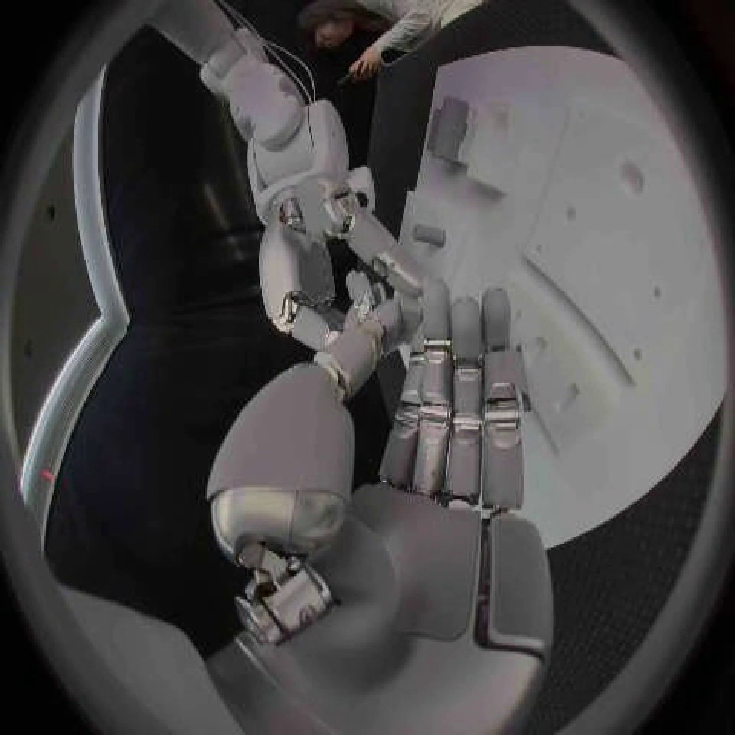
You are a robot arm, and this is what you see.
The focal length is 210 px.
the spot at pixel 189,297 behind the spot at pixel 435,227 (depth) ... 0.917 m
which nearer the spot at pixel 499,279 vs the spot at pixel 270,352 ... The spot at pixel 499,279
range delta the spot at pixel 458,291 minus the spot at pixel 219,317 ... -0.969 m
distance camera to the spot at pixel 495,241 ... 0.156 m
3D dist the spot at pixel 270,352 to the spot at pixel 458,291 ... 1.007 m
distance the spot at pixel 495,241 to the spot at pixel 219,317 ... 1.550 m
